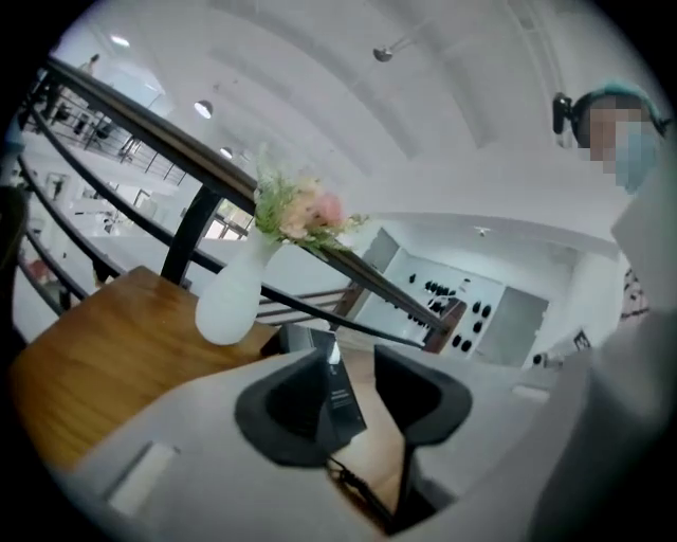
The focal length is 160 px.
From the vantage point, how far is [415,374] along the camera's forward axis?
0.063 m

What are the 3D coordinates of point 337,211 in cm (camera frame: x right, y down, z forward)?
(-0.9, -8.1, 21.4)

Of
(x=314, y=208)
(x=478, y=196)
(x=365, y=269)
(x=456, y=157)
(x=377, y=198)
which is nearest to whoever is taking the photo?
(x=314, y=208)

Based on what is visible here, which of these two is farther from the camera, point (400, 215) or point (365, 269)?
point (400, 215)

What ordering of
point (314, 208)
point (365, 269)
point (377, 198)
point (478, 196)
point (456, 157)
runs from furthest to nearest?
point (377, 198)
point (456, 157)
point (478, 196)
point (365, 269)
point (314, 208)

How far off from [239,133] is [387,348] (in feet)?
21.430

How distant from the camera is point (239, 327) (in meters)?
0.237

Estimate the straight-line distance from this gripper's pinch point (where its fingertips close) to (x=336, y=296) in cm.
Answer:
256.4

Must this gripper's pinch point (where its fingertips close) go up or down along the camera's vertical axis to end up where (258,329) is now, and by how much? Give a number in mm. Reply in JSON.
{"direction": "down", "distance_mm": 97}

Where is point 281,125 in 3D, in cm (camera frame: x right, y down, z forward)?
(-181.2, -415.2, 351.3)

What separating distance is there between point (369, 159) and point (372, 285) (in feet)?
13.926

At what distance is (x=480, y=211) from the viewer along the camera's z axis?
158.2 cm

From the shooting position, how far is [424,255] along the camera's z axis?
4.276m

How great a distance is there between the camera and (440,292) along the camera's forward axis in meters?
3.600

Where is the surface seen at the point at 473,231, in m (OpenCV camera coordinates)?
(2.809, -0.828, 2.899)

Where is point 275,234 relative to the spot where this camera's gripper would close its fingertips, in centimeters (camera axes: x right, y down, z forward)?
(-11.3, -10.6, 11.8)

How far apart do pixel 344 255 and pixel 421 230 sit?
391.2cm

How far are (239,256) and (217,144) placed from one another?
6.396 m

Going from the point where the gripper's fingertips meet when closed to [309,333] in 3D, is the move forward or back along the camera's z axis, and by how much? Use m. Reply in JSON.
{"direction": "forward", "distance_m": 0.177}

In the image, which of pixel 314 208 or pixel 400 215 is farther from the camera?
pixel 400 215

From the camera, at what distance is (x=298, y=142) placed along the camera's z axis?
13.048 feet

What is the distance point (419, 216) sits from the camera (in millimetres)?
2478

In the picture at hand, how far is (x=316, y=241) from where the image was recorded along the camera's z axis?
0.240 metres

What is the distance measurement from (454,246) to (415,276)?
133.6 cm

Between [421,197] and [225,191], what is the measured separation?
2.855 meters

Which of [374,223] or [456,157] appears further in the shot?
[374,223]

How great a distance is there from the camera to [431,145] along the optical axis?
99.13 inches
